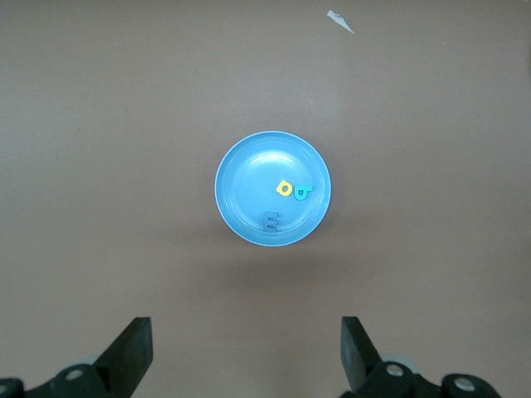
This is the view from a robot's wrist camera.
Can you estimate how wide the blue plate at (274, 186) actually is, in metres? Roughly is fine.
0.20 metres wide.
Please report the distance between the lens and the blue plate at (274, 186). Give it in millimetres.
I'd say 565 millimetres.
